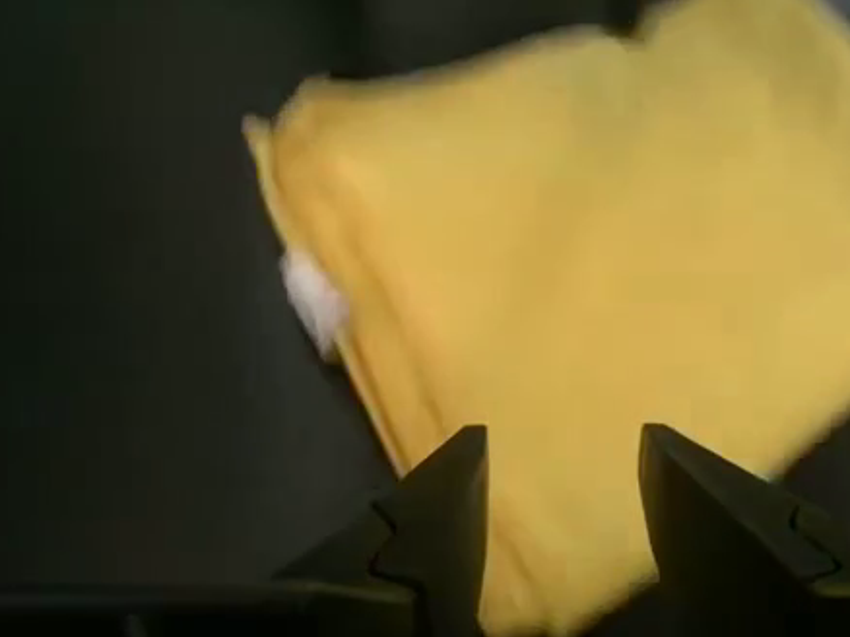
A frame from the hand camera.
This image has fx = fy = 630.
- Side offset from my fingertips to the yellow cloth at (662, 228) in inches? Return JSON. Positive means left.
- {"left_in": -1.4}
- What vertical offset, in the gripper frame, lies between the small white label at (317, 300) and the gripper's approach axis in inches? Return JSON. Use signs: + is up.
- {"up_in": 0.5}
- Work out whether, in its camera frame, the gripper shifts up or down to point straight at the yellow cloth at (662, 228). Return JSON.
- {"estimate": "up"}
